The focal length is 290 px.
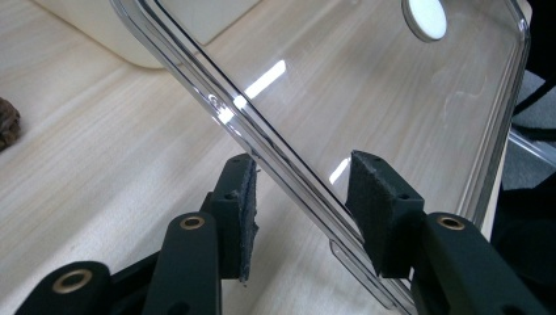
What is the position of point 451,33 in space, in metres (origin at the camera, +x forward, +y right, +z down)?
(0.249, 0.153, -0.109)

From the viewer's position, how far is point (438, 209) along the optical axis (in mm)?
160

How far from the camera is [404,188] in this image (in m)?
0.078

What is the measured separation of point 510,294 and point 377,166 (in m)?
0.047

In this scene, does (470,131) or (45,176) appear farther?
(470,131)

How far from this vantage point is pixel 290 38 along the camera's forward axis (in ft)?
0.665

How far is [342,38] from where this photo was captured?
215 mm

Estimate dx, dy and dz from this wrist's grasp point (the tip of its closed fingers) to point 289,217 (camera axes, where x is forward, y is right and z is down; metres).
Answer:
(0.029, -0.004, 0.022)

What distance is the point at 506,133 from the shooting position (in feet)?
0.664

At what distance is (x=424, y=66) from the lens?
0.220m

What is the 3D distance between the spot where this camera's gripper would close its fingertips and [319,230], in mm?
42

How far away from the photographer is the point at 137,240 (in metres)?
0.123

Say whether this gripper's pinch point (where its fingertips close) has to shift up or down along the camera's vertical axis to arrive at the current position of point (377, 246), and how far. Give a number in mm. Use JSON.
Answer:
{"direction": "down", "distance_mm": 17}

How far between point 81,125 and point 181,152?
51 millimetres

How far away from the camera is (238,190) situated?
0.077 meters

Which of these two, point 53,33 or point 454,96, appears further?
point 454,96

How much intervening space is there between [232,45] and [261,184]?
10.1cm

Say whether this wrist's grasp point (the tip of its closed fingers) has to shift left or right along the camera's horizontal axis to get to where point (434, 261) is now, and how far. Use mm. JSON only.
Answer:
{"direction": "right", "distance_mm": 26}

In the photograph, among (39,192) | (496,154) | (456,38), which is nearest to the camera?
(39,192)

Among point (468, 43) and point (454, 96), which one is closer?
point (454, 96)

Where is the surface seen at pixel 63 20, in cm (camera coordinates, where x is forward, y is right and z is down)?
(17.0, -12.9, -8.2)

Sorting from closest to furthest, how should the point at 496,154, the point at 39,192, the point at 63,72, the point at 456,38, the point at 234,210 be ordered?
the point at 234,210
the point at 39,192
the point at 63,72
the point at 496,154
the point at 456,38

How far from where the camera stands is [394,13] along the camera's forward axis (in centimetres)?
24.6

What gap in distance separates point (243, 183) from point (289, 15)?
176mm

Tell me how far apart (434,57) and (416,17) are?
0.124 ft

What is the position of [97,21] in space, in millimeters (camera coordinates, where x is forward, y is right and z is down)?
(155, -99, -75)

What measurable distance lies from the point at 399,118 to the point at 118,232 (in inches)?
6.80
